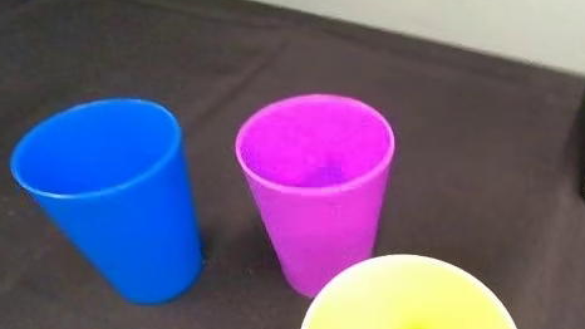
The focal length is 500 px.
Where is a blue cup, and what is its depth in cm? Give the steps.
Pixel: (101, 165)
Opposite edges: (61, 112), (201, 265)
Apparent size = sqrt((201 - 61)**2 + (265 - 112)**2) = 207 px
True size ~ 9.2 cm
Depth = focal length * true size / apparent size = 500 * 9.2 / 207 = 22.2 cm
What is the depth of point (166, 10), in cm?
46.8
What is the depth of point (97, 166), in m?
0.23
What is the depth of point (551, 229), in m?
0.28
